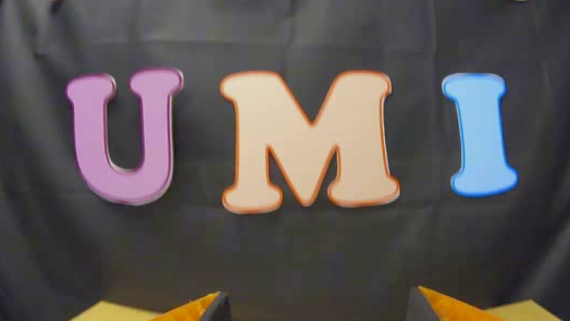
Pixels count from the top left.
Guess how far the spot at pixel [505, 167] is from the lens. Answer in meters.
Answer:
0.643 meters
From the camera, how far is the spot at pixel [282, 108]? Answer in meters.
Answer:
0.660 meters
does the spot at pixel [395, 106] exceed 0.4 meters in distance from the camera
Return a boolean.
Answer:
true
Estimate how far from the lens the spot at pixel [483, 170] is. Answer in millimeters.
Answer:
650 millimeters
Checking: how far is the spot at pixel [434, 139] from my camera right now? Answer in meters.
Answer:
0.662 meters
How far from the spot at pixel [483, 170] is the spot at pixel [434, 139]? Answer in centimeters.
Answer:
13.6 centimeters
